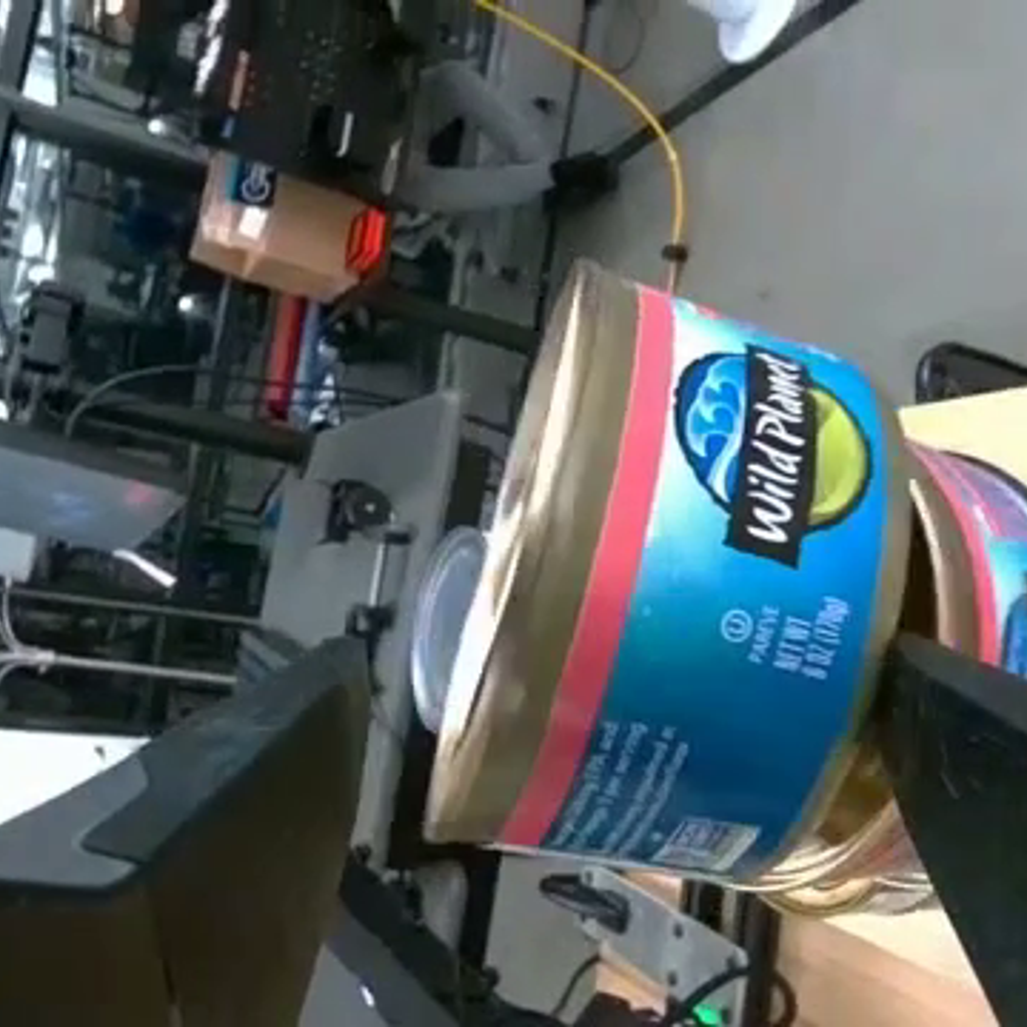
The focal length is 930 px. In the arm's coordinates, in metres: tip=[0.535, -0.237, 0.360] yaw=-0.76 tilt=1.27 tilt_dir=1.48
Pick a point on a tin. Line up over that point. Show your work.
Tin: pixel (688, 586)
Spot straight below the gripper: (638, 674)
Gap right in the picture ≈ 0.016 m
Gap up in the picture ≈ 0.005 m
Picture right, in the arm's axes = (cos(yaw), sin(yaw)) = (cos(-0.76), sin(-0.76)) = (0.725, -0.689)
Picture up, in the arm's axes = (-sin(yaw), cos(yaw)) = (0.689, 0.725)
Move = gap right · picture right + gap up · picture up = 0.016 · (0.725, -0.689) + 0.005 · (0.689, 0.725) = (0.015, -0.007) m
Goal = tip + move = (0.535, -0.237) + (0.015, -0.007) = (0.550, -0.244) m
Distance to move = √(0.015² + (-0.007)²) = 0.017 m
Lined up before moving (within 0.02 m)? 0.017 < 0.02, so yes
